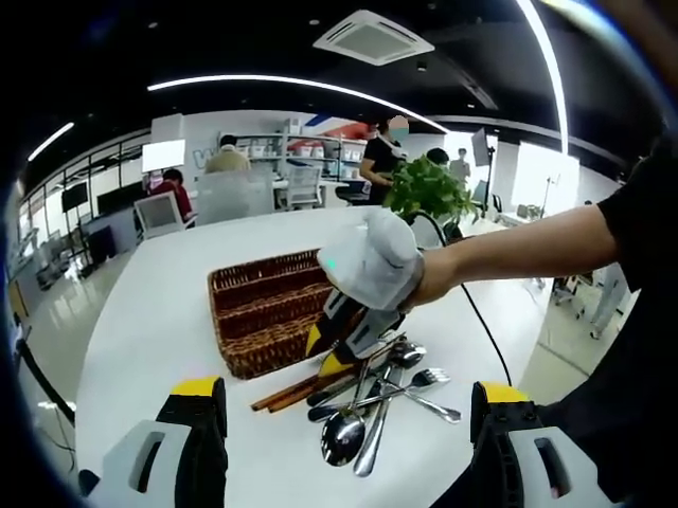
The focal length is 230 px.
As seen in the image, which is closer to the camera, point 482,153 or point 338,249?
point 338,249

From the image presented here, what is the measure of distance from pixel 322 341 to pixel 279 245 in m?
0.48

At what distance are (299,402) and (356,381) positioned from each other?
8.0 centimetres

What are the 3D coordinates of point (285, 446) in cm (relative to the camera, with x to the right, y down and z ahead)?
(-7.0, 18.6, 17.8)

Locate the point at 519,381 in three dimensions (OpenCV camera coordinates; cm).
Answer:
(27.7, 18.0, 25.5)

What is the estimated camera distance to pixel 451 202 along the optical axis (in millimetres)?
673

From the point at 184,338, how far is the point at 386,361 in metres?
0.33

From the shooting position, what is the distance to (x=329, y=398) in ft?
0.79

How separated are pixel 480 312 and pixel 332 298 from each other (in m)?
0.35

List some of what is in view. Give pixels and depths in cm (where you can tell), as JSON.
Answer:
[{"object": "potted green plant", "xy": [429, 189], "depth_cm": 69.4}, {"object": "white table", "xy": [159, 316]}]

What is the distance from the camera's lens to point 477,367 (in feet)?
0.96

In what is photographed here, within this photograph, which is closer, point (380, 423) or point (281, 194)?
point (380, 423)

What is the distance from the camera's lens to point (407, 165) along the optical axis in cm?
74.2

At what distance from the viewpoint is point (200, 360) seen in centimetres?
25.1

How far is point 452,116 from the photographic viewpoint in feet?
12.67

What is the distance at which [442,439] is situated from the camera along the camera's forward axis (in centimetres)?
19.2

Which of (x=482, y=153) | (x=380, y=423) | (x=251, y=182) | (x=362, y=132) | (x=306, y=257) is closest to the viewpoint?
(x=380, y=423)

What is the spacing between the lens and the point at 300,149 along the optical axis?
387.5 cm
